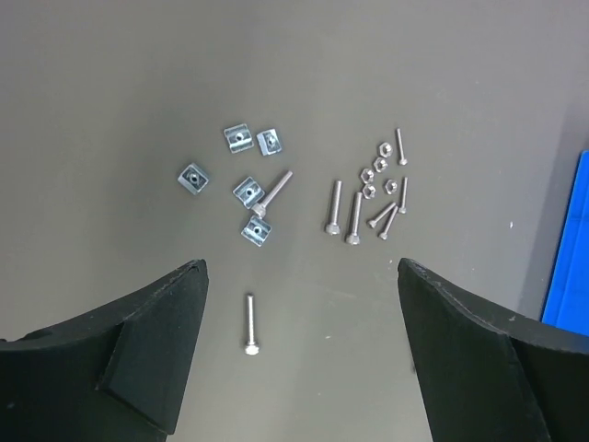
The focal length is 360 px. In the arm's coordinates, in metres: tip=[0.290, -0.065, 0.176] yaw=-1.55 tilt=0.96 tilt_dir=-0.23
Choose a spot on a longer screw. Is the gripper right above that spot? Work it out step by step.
Longer screw: pixel (332, 227)
Spot straight below the gripper: (239, 252)
Gap right in the picture ~ 0.082 m
Gap up in the picture ~ 0.021 m
Picture right, in the arm's axes = (cos(yaw), sin(yaw)) = (cos(-1.55), sin(-1.55)) = (0.021, -1.000)
Picture up, in the arm's axes = (-sin(yaw), cos(yaw)) = (1.000, 0.021)
Move = gap right * picture right + gap up * picture up = 0.082 * (0.021, -1.000) + 0.021 * (1.000, 0.021) = (0.023, -0.082) m
New position = tip + move = (0.290, -0.065) + (0.023, -0.082) = (0.313, -0.147) m
Length of the move = sqrt(0.023**2 + (-0.082)**2) = 0.085 m
Lined up (within 0.02 m)? 0.085 >= 0.02, so no
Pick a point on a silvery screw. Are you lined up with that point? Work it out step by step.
Silvery screw: pixel (399, 142)
Spot straight below the gripper: (239, 252)
Gap right in the picture ~ 0.152 m
Gap up in the picture ~ 0.104 m
Picture right, in the arm's axes = (cos(yaw), sin(yaw)) = (cos(-1.55), sin(-1.55)) = (0.021, -1.000)
Picture up, in the arm's axes = (-sin(yaw), cos(yaw)) = (1.000, 0.021)
Move = gap right * picture right + gap up * picture up = 0.152 * (0.021, -1.000) + 0.104 * (1.000, 0.021) = (0.107, -0.150) m
New position = tip + move = (0.290, -0.065) + (0.107, -0.150) = (0.397, -0.215) m
Length of the move = sqrt(0.107**2 + (-0.150)**2) = 0.184 m
Lined up (within 0.02 m)? 0.184 >= 0.02, so no
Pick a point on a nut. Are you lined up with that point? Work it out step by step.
Nut: pixel (381, 165)
Spot straight below the gripper: (239, 252)
Gap right in the picture ~ 0.133 m
Gap up in the picture ~ 0.081 m
Picture right, in the arm's axes = (cos(yaw), sin(yaw)) = (cos(-1.55), sin(-1.55)) = (0.021, -1.000)
Picture up, in the arm's axes = (-sin(yaw), cos(yaw)) = (1.000, 0.021)
Move = gap right * picture right + gap up * picture up = 0.133 * (0.021, -1.000) + 0.081 * (1.000, 0.021) = (0.084, -0.131) m
New position = tip + move = (0.290, -0.065) + (0.084, -0.131) = (0.374, -0.196) m
Length of the move = sqrt(0.084**2 + (-0.131)**2) = 0.156 m
Lined up (within 0.02 m)? 0.156 >= 0.02, so no
